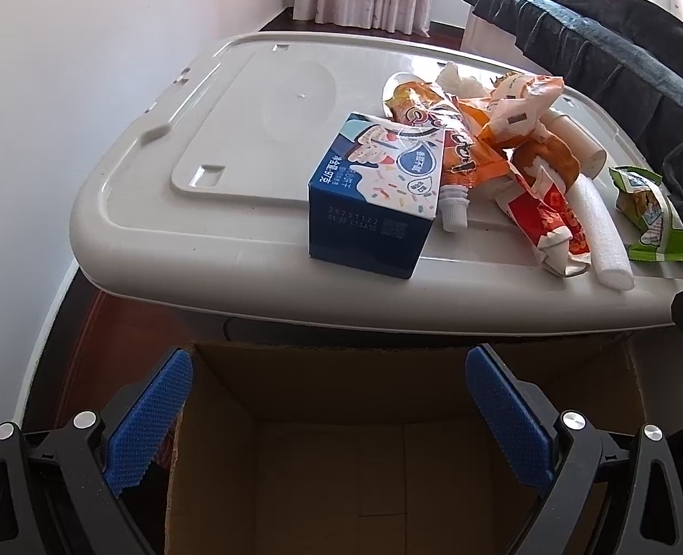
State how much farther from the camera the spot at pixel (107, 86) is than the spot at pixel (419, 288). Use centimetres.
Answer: 27 centimeters.
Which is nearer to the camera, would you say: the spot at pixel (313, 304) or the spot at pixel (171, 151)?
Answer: The spot at pixel (313, 304).
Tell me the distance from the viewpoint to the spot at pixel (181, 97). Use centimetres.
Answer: 27 centimeters.
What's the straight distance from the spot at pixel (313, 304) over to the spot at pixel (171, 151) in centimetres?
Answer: 17 centimeters.
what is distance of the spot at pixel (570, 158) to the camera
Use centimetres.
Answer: 20 centimeters.
